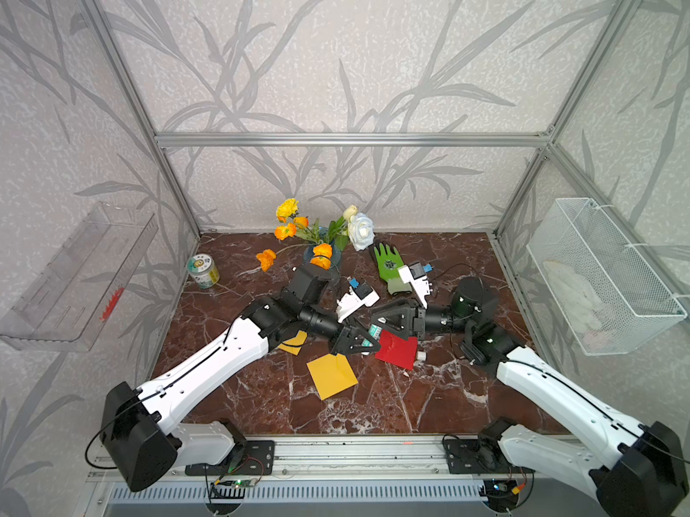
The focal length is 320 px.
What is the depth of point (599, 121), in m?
0.815
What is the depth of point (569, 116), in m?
0.889
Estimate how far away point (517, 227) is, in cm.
117.7
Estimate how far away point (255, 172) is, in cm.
107.1
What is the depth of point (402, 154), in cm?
102.9
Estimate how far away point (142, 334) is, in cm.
93.9
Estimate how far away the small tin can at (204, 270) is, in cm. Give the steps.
Edge pixels: (193, 255), (214, 284)
Actual size ≈ 11.9 cm
Size in the image = √((214 - 193)² + (284 - 255)²) = 36 px
Distance from the camera = focal length × actual size / size in the image = 320 × 11.9 / 36 = 105.8 cm
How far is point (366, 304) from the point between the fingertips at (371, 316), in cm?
4.9
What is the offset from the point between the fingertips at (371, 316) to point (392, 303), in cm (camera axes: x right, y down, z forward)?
4.8, -2.3, 1.9
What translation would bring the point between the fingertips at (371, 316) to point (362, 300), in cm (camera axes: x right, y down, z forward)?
-2.1, -3.8, -4.3
